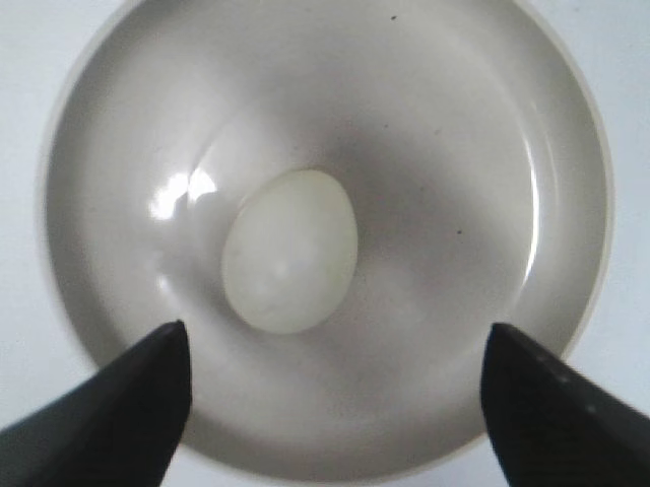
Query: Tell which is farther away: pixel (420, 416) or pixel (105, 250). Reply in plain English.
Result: I'd go with pixel (420, 416).
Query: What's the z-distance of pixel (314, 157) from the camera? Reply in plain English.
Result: That's 203 mm.
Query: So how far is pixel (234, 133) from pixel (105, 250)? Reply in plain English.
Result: That's roughly 66 mm.
